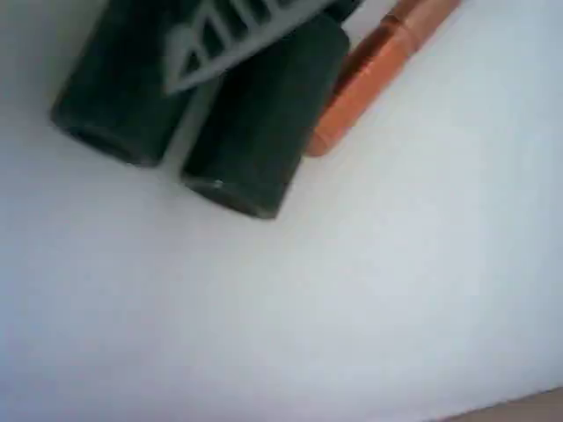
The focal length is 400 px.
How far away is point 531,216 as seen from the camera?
0.134m

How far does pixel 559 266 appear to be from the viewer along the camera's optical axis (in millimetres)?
131

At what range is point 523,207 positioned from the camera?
135 millimetres

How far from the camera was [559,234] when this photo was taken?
0.431ft

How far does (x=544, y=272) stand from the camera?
0.436 feet

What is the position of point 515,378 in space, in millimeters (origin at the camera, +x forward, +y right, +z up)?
(136, 81, -59)

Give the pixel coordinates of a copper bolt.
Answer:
(378, 66)

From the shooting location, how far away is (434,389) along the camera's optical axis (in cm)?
14.5

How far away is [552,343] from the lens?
0.132 metres

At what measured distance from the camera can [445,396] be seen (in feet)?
0.472
